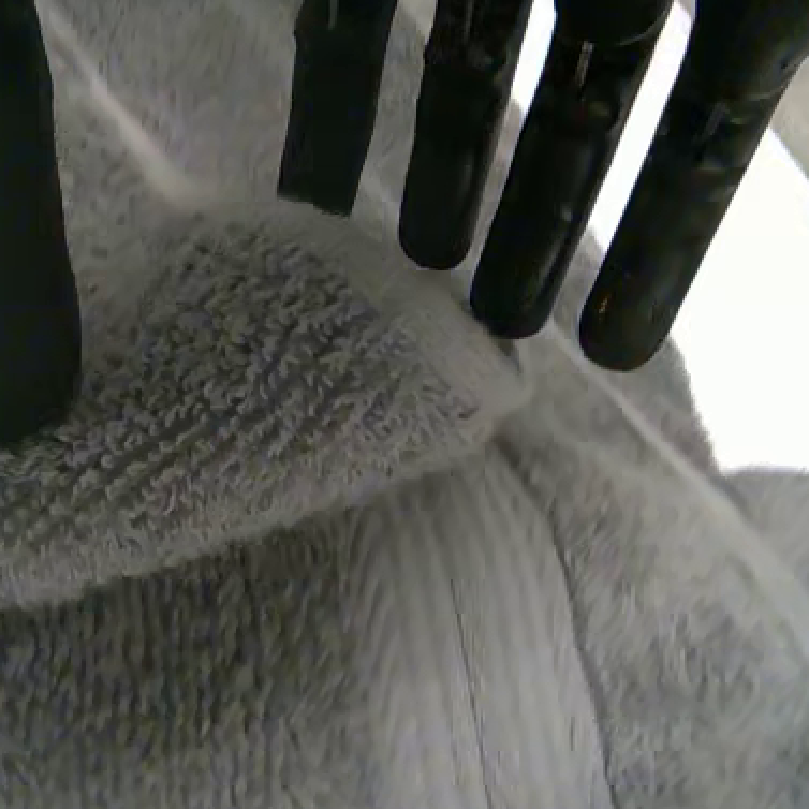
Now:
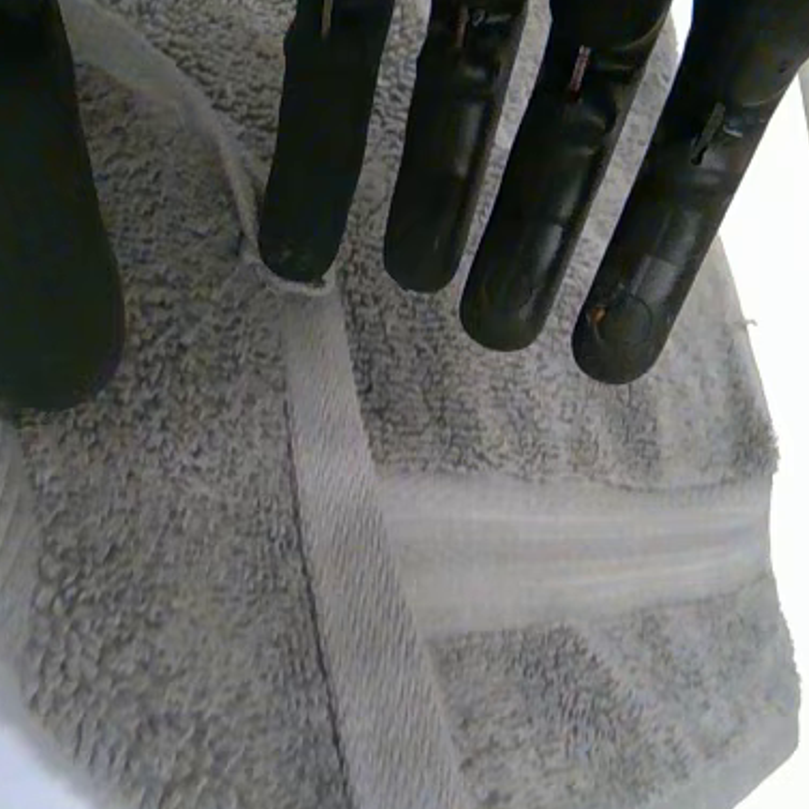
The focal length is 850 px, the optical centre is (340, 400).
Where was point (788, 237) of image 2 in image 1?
out of view
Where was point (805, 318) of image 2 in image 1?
out of view
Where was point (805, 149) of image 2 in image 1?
out of view
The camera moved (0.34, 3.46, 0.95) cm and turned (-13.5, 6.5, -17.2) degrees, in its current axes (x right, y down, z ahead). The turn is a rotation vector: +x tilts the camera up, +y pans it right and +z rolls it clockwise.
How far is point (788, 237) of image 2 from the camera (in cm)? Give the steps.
Same point in image 1: out of view, so can't triangulate
Estimated depth ≈ 50.1 cm
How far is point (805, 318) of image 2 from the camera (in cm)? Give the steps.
Same point in image 1: out of view, so can't triangulate
Estimated depth ≈ 49.6 cm
